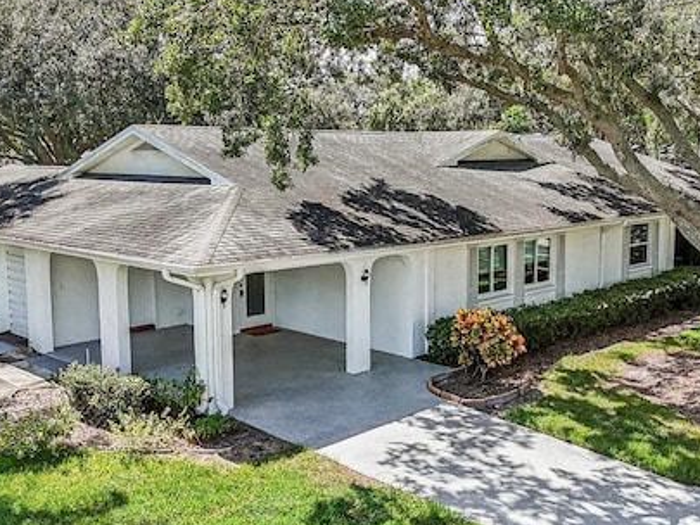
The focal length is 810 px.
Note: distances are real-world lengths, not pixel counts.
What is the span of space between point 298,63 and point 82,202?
622 centimetres

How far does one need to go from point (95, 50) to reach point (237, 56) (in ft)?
52.8

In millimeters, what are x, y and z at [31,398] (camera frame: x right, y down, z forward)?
(-5419, 2323, 13799)

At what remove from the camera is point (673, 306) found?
21546 mm

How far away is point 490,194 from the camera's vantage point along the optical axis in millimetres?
20064

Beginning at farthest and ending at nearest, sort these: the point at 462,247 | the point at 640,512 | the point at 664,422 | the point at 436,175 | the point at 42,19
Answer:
the point at 42,19 > the point at 436,175 > the point at 462,247 > the point at 664,422 > the point at 640,512

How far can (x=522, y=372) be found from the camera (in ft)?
50.9

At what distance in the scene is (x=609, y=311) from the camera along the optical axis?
19.0 meters

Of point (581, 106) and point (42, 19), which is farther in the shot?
point (42, 19)

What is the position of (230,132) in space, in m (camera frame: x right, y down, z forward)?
(-2.28, -2.49, 15.70)

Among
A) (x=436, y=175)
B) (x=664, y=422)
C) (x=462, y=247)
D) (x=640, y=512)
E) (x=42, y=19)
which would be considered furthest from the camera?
(x=42, y=19)

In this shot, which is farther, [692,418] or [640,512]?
[692,418]

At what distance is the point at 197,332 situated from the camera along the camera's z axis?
503 inches

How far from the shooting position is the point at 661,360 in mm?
16572

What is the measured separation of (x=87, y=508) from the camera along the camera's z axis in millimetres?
9386

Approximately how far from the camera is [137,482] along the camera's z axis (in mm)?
10170

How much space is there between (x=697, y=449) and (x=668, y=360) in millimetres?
5309

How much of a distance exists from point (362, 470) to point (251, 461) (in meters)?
1.54

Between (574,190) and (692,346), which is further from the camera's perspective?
(574,190)

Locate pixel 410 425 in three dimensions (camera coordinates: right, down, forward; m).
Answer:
(0.96, 2.58, 12.57)

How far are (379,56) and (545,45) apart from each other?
3.11 meters

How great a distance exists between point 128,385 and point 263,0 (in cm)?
662

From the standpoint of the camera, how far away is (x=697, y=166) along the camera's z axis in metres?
14.9
